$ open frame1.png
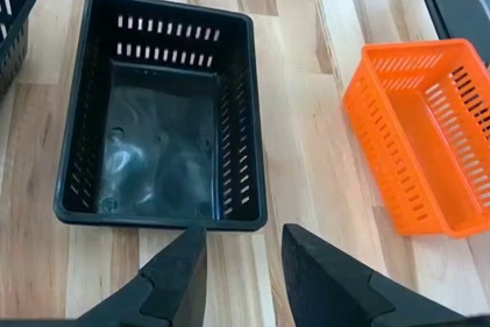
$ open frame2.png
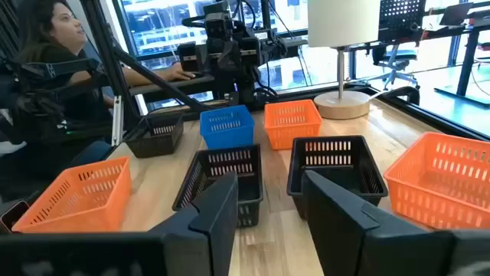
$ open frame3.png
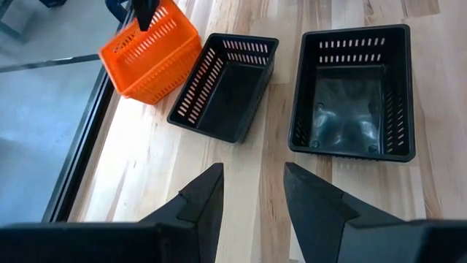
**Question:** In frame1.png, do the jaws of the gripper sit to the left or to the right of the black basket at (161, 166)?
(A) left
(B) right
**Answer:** (B)

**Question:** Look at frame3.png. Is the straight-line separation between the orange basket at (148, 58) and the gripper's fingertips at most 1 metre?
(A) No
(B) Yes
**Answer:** (B)

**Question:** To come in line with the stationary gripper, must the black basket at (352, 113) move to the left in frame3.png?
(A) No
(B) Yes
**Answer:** (B)

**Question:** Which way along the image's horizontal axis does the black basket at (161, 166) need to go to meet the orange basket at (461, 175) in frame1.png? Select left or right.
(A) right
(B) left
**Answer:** (A)

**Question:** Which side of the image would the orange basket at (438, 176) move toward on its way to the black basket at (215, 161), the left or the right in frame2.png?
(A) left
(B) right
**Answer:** (A)

